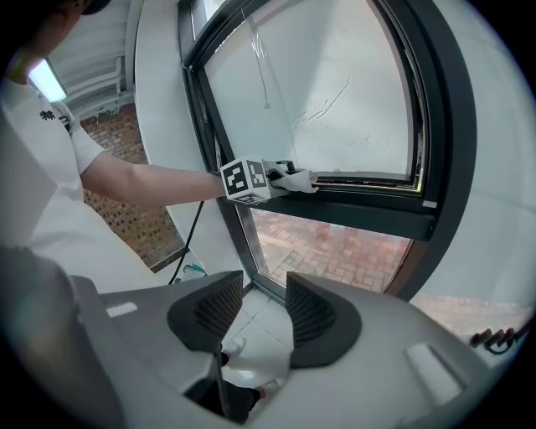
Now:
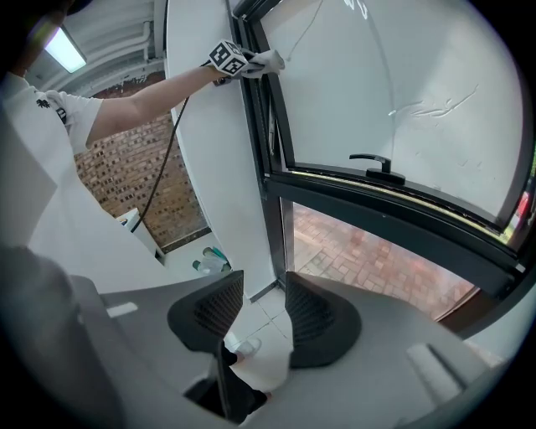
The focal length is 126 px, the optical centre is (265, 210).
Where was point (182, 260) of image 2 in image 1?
[164, 279]
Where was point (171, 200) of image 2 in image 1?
[148, 224]
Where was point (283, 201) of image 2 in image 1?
[239, 207]
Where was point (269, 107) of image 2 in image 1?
[214, 138]
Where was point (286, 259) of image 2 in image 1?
[255, 261]
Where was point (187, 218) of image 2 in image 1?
[164, 240]
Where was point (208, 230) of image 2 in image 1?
[186, 250]
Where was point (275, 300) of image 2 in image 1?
[254, 300]
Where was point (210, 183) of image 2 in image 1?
hidden
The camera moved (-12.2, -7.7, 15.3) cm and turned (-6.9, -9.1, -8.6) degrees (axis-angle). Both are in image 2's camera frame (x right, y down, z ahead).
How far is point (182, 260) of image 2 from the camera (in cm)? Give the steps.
Match in image 1: (164, 279)
Lens distortion: too large to triangulate
Depth by eye ≈ 132.9 cm
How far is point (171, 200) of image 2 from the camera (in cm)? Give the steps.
Match in image 1: (148, 224)
Lens distortion: too large to triangulate
Depth by eye ≈ 131.0 cm
